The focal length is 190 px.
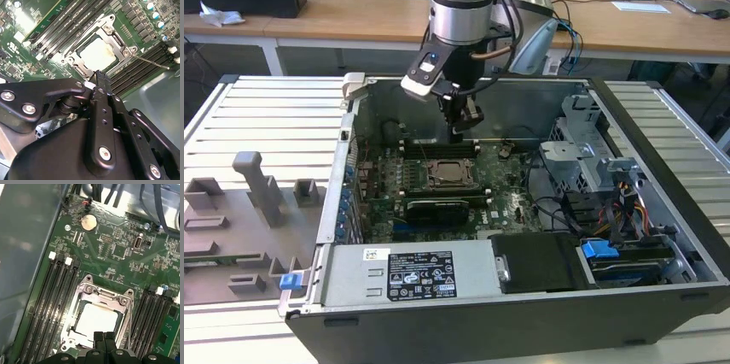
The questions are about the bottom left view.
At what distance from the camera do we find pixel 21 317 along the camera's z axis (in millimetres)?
245

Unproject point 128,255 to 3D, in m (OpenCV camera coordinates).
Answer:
(0.049, -0.024, 0.240)

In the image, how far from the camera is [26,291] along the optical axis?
0.750 feet

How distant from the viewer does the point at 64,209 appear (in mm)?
240

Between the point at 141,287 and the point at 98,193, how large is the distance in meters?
0.136

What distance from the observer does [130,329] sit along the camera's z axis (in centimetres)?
23.9

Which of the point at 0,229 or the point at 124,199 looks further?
the point at 124,199

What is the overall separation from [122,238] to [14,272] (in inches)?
5.36

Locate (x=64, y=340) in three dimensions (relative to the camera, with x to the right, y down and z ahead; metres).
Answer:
(-0.032, 0.084, 0.242)

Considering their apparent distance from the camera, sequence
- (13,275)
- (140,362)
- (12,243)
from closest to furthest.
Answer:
(140,362), (12,243), (13,275)

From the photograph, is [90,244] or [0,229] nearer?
[0,229]

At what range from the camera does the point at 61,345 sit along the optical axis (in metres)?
0.243

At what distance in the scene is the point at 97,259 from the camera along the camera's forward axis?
241mm

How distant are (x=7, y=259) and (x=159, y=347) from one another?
19.4 cm

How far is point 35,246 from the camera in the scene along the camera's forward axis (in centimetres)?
20.2

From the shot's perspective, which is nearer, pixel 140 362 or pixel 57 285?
pixel 140 362

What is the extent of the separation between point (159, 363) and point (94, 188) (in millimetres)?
219

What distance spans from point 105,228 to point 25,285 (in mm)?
120

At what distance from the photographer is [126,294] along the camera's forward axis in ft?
0.789

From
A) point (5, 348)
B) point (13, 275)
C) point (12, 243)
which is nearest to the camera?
point (12, 243)

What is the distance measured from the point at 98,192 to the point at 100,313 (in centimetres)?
15.7

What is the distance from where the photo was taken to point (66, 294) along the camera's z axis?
0.241m

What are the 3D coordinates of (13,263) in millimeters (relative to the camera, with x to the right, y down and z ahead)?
(-65, -9, 162)
